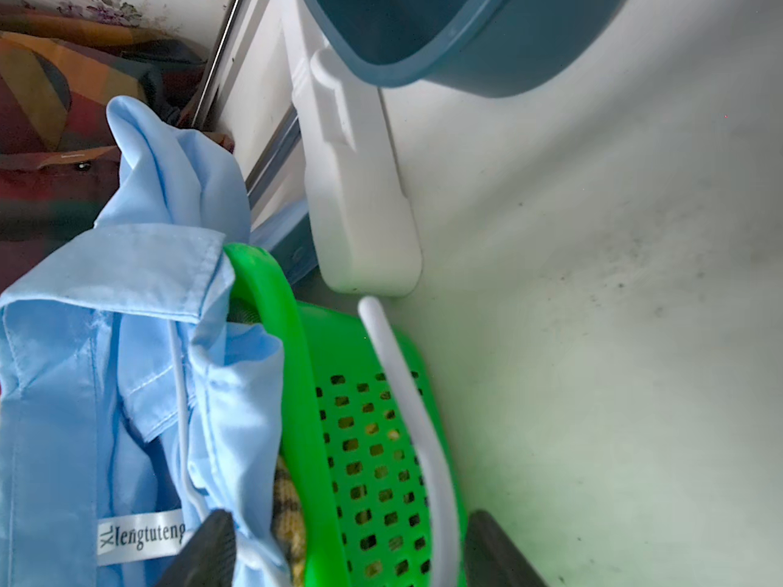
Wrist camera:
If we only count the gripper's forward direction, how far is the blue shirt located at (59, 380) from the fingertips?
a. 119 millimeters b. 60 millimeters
a
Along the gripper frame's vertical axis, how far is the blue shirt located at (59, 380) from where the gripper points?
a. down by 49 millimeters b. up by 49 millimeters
a
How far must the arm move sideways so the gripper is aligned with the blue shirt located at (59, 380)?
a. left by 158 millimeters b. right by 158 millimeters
a
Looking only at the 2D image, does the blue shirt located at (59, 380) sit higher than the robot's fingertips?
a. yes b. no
a
